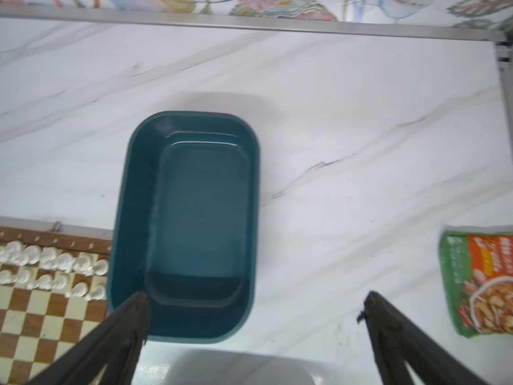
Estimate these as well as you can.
What's the left-right separation from the fingertips to the board located at [14, 319]?
[A] right 12.0 inches
[B] left 12.0 inches
Answer: B
vertical distance from gripper axis to the board located at [14, 319] (gripper frame)?
[A] up 7.6 inches
[B] down 7.6 inches
Answer: B
How far ahead of your fingertips is the board located at [14, 319], counting only the way the gripper faces?
[A] 18.9 inches
[B] 4.6 inches
[C] 2.3 inches
[D] 9.3 inches
Answer: B
